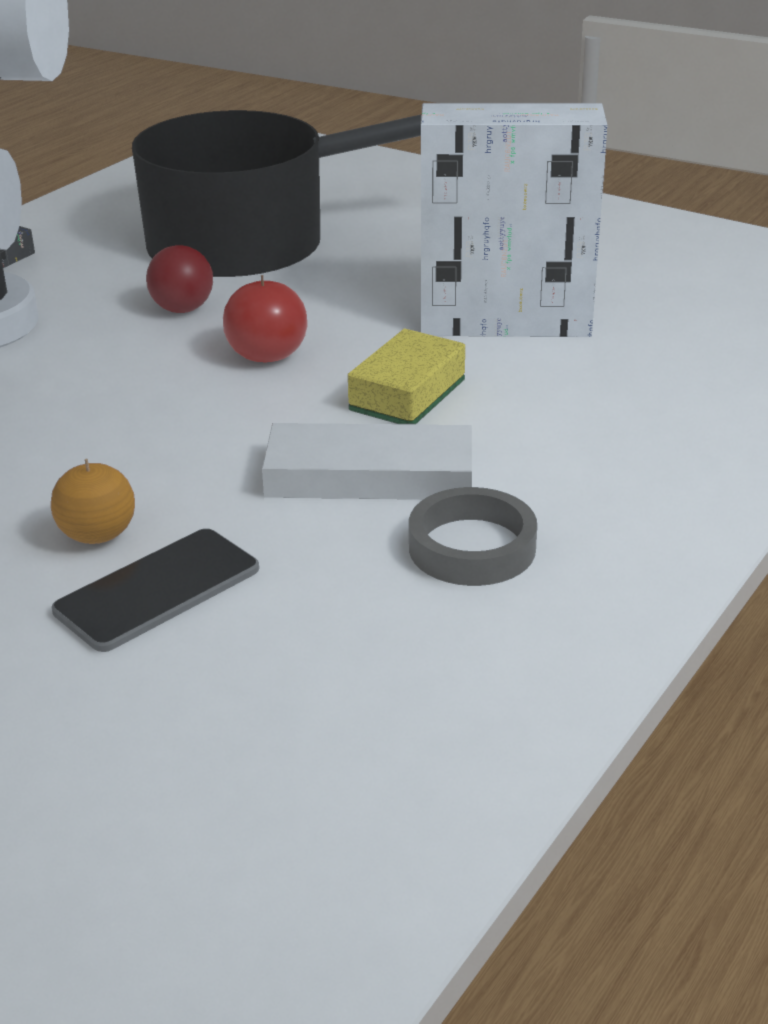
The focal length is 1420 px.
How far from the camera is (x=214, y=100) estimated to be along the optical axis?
4779mm

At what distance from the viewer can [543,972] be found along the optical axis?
71.30 inches

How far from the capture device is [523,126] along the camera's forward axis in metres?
1.26

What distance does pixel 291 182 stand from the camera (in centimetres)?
147.4

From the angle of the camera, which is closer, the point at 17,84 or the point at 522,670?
the point at 522,670

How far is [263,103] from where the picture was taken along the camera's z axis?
474.5 cm

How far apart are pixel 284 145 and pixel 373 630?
2.578ft

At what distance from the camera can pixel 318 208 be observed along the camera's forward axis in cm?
154.5

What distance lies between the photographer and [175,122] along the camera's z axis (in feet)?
5.19

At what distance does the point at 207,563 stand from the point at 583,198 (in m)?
0.51

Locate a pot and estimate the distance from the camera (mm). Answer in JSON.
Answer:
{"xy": [247, 202], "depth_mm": 1457}

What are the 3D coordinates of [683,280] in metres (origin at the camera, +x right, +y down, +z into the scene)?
(0.312, -0.241, 1.476)

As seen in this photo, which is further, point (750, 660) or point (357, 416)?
point (750, 660)

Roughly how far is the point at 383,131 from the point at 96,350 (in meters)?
0.40

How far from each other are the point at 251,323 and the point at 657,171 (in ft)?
10.27

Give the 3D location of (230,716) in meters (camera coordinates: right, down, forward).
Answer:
(-0.101, 0.134, 0.928)

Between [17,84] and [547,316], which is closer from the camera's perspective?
[547,316]

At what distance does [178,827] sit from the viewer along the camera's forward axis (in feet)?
2.78
